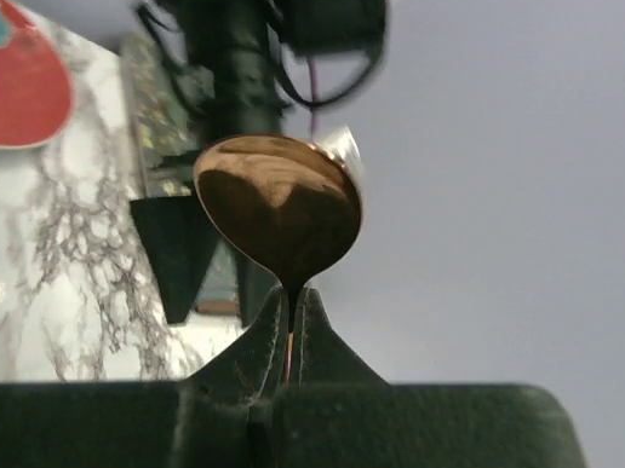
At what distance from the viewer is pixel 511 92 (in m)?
0.650

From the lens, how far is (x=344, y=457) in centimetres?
3.0

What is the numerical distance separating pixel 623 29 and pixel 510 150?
7.57 inches

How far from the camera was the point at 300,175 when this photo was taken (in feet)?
0.414

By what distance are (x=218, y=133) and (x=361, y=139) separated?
1.756 feet

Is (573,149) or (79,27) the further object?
(79,27)

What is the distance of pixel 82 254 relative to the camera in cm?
47.8

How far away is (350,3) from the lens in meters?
0.276

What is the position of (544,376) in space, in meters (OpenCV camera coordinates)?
(0.283, 0.175, 0.573)

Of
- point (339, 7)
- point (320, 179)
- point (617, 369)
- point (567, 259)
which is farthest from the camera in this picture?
point (567, 259)

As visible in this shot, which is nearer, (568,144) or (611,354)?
(611,354)

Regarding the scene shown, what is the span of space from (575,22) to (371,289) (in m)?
0.459

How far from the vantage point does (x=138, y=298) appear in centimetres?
51.0

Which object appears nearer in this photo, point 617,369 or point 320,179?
point 320,179

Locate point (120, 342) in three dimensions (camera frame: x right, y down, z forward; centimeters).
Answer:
(-18.9, 10.7, 46.6)

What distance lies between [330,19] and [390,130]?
0.492m

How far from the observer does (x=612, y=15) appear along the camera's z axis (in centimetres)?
59.2

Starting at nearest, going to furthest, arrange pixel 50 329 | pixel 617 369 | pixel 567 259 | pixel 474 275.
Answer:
pixel 50 329 < pixel 617 369 < pixel 567 259 < pixel 474 275

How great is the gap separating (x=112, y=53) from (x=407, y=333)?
1.899 feet

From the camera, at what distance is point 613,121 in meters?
0.571

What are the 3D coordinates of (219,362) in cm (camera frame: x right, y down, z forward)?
(-1.7, 2.4, 8.9)

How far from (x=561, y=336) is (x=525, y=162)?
0.747ft

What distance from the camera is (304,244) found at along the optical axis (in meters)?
0.129
